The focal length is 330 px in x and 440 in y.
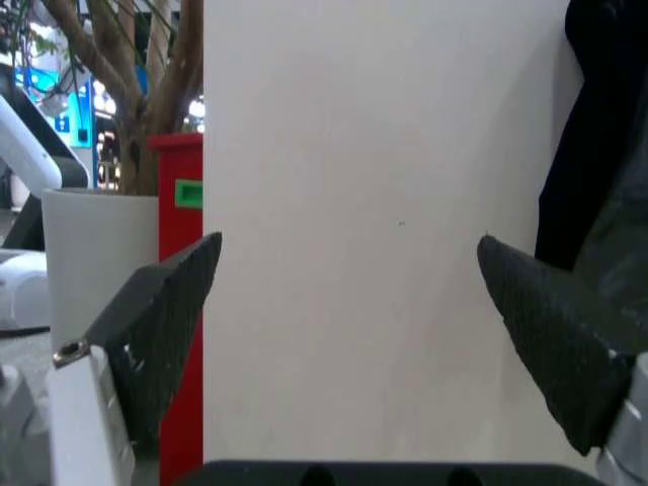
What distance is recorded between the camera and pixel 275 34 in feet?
1.36

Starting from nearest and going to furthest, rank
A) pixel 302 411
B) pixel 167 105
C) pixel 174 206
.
pixel 302 411 → pixel 174 206 → pixel 167 105

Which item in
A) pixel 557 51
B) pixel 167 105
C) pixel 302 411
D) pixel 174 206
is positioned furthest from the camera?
pixel 167 105

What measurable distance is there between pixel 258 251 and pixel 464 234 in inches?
10.49

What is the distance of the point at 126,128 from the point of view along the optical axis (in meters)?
0.81

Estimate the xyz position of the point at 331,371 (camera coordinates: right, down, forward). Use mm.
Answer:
(12, 129, 450)

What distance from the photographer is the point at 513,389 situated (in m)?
0.42

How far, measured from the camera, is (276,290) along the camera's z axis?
17.69 inches

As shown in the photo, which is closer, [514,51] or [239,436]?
[514,51]

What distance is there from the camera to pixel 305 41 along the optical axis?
1.350 feet

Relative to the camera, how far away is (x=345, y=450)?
0.46 metres

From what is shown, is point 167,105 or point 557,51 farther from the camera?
point 167,105

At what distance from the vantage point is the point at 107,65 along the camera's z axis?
76.1cm

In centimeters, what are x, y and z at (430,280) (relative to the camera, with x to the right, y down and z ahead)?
(13.7, 3.4, 41.9)

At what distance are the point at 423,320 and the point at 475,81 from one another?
22.8cm

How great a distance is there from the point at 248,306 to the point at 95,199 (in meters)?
0.42

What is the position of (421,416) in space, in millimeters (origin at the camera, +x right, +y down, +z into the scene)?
(131, 171, 437)

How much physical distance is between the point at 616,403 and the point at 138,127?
0.93 m

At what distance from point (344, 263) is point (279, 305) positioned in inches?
3.91

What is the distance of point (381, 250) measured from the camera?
1.393 ft

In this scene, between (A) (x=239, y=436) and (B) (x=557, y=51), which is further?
(A) (x=239, y=436)

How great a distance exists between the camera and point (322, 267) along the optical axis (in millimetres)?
438

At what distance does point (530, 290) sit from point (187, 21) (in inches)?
31.86
